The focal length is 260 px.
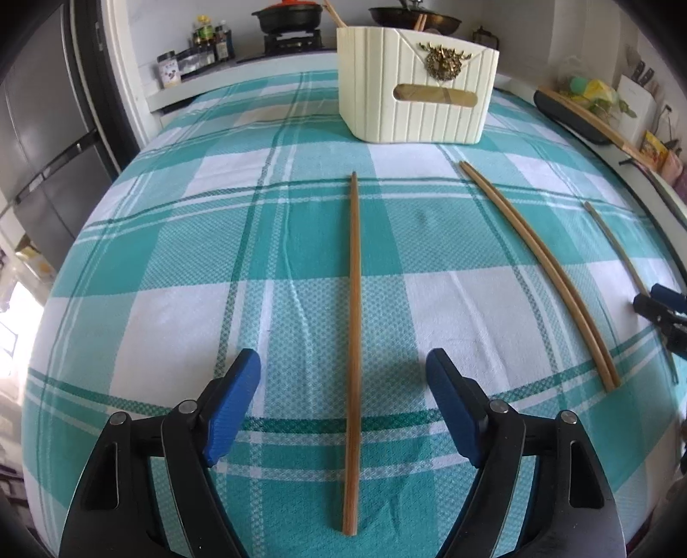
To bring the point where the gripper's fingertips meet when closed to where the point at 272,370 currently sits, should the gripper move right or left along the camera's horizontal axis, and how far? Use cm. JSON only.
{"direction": "left", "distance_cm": 3.2}

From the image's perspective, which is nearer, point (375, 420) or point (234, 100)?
point (375, 420)

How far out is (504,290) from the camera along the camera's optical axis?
0.455 feet

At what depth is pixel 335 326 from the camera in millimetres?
130

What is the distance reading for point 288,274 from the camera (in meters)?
0.15

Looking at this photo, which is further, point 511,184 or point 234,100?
point 234,100

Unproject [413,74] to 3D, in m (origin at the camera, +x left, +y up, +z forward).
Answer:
(-0.067, 0.193, 0.182)

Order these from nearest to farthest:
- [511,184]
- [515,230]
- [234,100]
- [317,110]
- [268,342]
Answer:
1. [268,342]
2. [515,230]
3. [511,184]
4. [317,110]
5. [234,100]

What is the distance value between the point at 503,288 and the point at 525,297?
16mm

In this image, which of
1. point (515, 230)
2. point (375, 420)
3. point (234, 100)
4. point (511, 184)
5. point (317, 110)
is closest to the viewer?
point (375, 420)

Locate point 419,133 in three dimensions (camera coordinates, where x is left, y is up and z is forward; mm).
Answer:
(-83, 158, 238)

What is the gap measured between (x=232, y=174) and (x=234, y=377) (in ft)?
0.65

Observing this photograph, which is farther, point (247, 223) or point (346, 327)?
point (247, 223)

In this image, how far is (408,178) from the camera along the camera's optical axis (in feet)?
0.67

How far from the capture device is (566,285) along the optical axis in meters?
0.14

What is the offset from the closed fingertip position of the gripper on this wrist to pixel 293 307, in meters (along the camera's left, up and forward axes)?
(0.025, 0.023, 0.007)

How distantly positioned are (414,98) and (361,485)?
29.5 centimetres

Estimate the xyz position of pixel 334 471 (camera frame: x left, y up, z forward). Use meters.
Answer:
(0.003, -0.078, 0.090)

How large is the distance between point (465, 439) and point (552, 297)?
12.7cm

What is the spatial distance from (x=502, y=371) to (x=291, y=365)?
105 mm

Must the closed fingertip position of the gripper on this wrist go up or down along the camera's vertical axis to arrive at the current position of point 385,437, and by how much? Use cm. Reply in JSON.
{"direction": "down", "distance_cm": 3.1}

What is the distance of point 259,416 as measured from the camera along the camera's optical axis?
0.10 metres

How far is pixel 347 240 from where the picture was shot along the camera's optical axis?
0.540ft

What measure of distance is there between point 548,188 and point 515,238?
12.8 cm

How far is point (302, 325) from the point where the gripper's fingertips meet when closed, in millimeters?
24

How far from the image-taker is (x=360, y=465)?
0.09 metres

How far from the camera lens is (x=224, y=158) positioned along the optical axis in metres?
0.24
